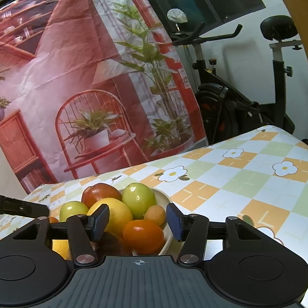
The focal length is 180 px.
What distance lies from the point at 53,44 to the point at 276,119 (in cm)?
131.5

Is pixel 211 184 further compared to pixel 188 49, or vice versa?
pixel 188 49

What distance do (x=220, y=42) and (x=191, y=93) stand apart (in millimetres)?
534

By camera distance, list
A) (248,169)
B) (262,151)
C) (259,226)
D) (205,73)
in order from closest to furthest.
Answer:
(259,226) < (248,169) < (262,151) < (205,73)

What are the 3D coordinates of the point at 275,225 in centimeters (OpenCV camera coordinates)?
(12.4, 6.8, 13.4)

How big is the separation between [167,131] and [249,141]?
83.5 cm

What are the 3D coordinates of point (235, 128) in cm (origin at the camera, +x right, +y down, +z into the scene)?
(56.6, -18.0, 112.4)

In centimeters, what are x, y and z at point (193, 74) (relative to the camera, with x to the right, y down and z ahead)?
(30.7, -60.0, 121.8)

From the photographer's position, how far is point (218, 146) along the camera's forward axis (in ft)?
1.210

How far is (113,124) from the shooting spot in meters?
0.988

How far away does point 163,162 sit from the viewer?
1.336ft

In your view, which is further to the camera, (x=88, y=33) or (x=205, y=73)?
(x=205, y=73)

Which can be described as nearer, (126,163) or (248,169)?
(248,169)

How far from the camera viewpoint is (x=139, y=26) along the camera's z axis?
950 mm

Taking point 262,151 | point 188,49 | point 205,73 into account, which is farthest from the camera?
point 188,49

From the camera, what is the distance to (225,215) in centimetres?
18.3

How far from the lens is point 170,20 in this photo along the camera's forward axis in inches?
53.54

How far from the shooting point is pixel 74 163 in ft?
3.021

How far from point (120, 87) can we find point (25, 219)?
84.8cm

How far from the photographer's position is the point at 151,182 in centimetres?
33.9

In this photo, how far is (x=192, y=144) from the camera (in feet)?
4.077

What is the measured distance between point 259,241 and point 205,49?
1.602m

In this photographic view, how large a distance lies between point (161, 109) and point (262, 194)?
0.985 meters
